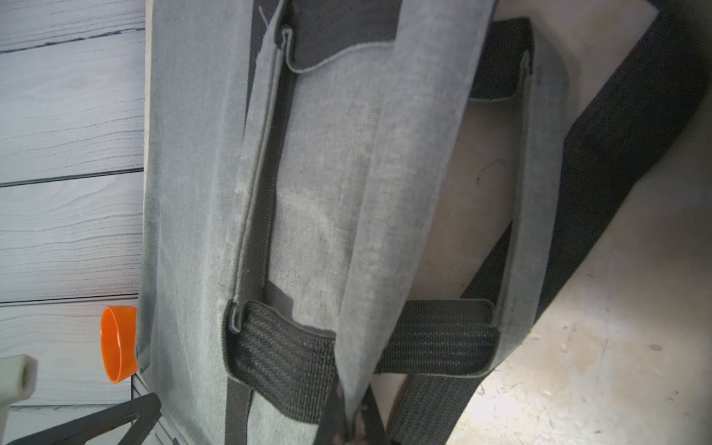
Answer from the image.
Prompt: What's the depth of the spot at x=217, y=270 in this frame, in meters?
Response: 0.143 meters.

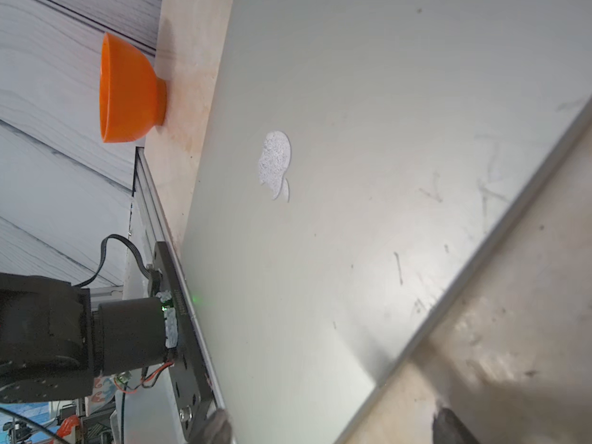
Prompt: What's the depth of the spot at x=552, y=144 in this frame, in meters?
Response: 0.066 meters.

